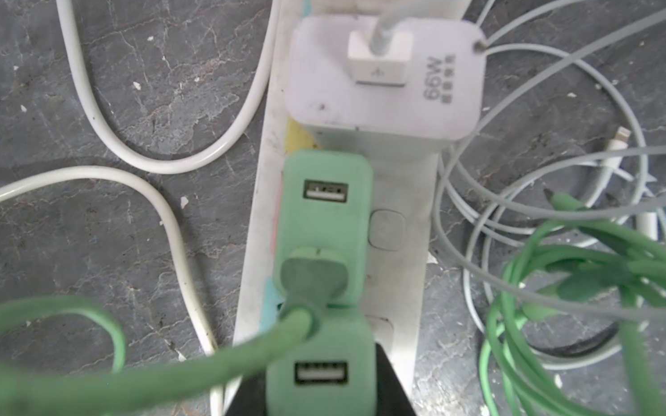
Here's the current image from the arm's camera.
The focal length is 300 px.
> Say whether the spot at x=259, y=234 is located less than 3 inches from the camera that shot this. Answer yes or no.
no
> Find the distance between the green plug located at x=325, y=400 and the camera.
2.8 inches
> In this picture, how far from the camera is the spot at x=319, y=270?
3.2 inches
